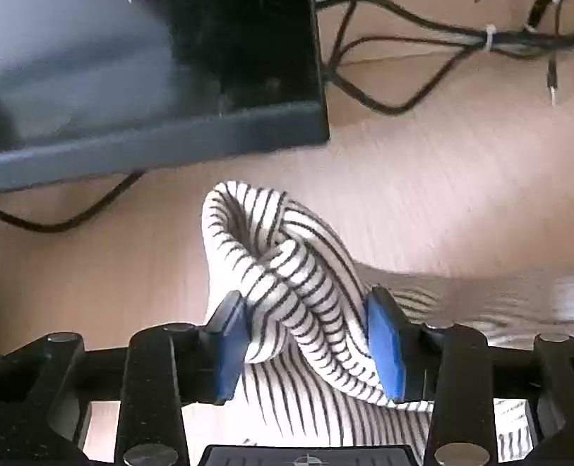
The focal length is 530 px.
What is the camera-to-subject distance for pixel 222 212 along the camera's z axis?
5.55 inches

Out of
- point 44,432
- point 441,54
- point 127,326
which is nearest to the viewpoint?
point 44,432

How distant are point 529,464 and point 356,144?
0.291 meters

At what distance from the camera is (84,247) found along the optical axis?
29.6 centimetres

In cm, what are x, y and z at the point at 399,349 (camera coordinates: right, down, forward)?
(2.2, 2.4, 10.3)

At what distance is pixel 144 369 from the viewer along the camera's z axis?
85mm

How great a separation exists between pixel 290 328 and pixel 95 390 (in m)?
0.060

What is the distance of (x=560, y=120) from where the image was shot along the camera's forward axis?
0.332 meters

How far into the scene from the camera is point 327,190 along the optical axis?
1.010ft

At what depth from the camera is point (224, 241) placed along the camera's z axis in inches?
5.44

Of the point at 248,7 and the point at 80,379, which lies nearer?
the point at 80,379

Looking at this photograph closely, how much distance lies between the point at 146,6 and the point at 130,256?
0.157m

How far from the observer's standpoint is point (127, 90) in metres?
0.185

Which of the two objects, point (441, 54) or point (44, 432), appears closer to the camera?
point (44, 432)

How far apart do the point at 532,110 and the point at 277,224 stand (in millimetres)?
280

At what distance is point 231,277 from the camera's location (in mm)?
137

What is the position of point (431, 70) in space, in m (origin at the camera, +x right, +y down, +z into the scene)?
(0.110, -0.123, 0.378)

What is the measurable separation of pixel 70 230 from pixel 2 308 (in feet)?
0.220

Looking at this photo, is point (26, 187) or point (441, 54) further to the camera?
point (441, 54)

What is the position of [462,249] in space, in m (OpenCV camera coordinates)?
(0.091, 0.010, 0.265)

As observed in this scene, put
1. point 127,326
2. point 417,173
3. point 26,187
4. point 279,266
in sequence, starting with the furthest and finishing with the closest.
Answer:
point 417,173
point 127,326
point 26,187
point 279,266

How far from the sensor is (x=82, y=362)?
0.293 feet
